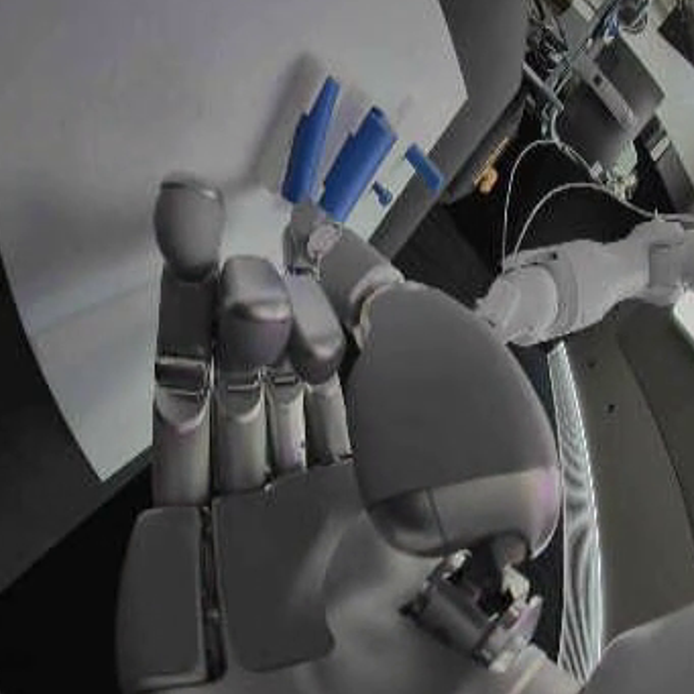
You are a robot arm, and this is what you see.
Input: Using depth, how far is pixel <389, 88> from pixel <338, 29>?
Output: ~7.2 centimeters.
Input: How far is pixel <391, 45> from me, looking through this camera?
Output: ~11.7 centimeters.
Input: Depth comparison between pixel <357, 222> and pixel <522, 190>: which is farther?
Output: Pixel <522, 190>.
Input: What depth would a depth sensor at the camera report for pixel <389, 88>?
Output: ~14.8 centimeters.
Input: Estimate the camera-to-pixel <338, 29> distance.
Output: ~8.8 centimeters.
